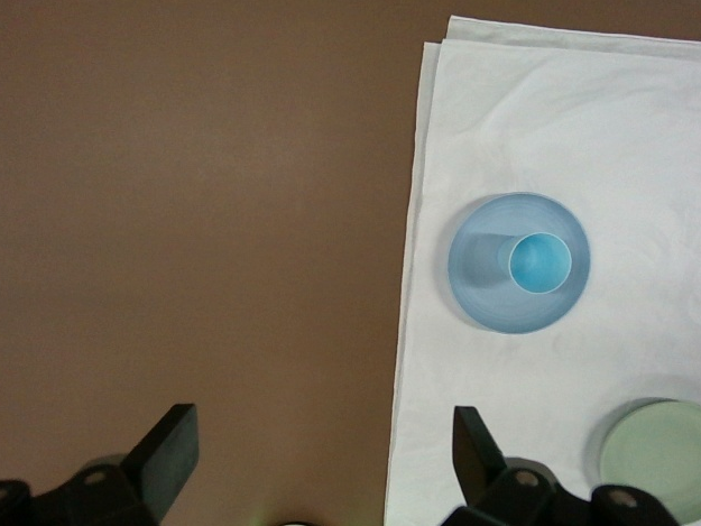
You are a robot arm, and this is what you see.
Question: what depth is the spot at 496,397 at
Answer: Roughly 64.2cm from the viewpoint.

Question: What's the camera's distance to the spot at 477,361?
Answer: Approximately 63.8cm.

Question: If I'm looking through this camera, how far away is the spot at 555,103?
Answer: The spot at 555,103 sits about 58.9cm away.

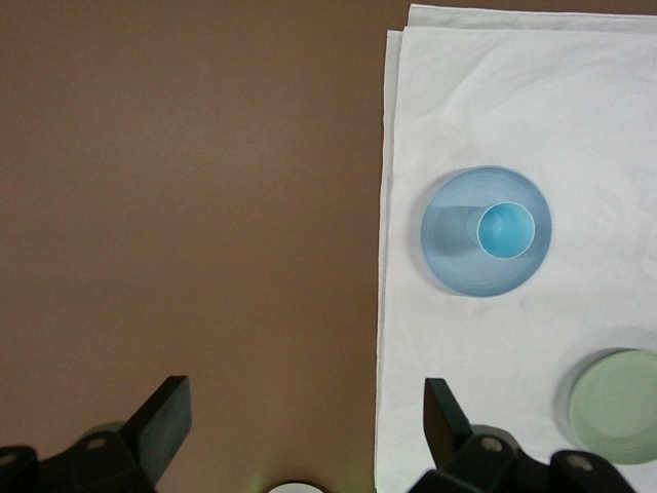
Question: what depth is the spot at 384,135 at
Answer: Roughly 59.6cm from the viewpoint.

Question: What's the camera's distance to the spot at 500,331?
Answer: Approximately 63.5cm.

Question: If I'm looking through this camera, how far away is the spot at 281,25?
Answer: The spot at 281,25 sits about 57.6cm away.

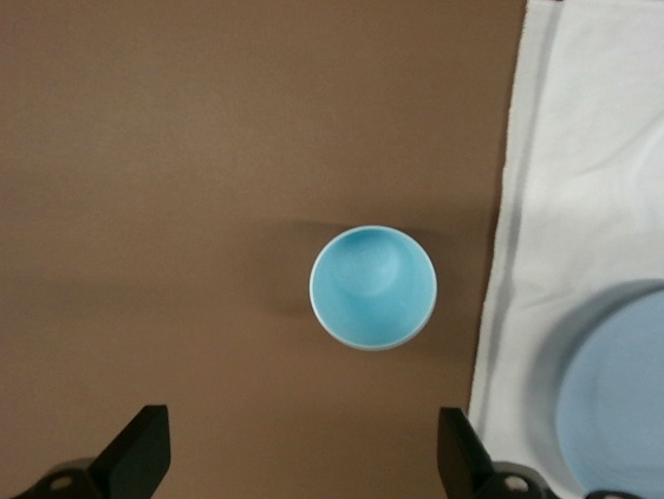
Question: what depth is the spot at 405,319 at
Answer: Roughly 30.2cm from the viewpoint.

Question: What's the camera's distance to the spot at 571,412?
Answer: Approximately 35.9cm.

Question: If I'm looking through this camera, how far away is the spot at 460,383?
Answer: The spot at 460,383 sits about 36.7cm away.

